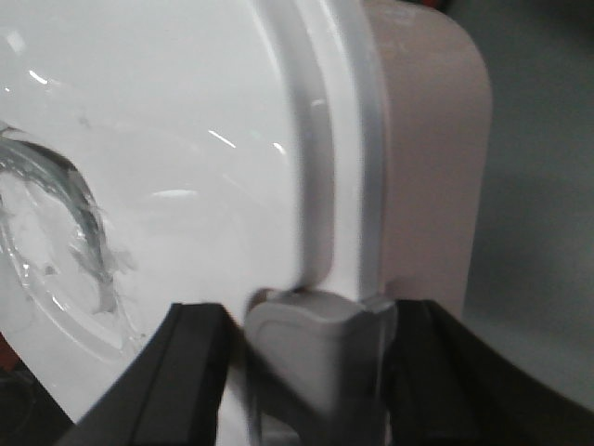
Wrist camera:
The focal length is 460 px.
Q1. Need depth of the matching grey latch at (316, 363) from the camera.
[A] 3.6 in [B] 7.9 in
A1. A

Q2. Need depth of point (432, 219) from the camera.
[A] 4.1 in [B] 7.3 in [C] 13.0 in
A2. A

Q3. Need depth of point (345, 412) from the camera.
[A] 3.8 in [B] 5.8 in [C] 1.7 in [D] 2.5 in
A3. A

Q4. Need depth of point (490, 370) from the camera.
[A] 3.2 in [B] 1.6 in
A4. A

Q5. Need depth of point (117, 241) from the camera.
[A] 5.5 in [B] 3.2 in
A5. A

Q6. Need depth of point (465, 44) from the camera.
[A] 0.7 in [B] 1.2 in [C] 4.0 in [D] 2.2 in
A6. C

